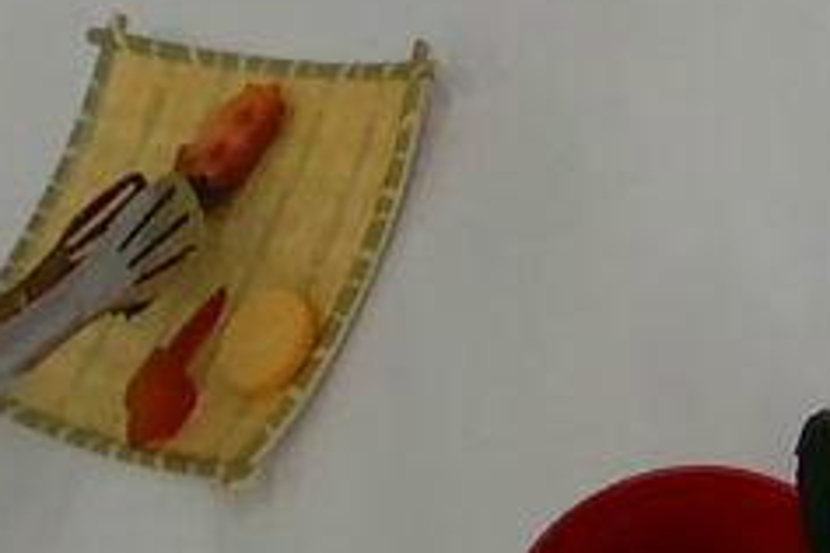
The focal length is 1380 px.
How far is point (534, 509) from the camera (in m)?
0.52
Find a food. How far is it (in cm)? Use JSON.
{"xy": [271, 341], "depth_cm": 58.2}
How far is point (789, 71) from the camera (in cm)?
56.1
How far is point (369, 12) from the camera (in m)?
0.69
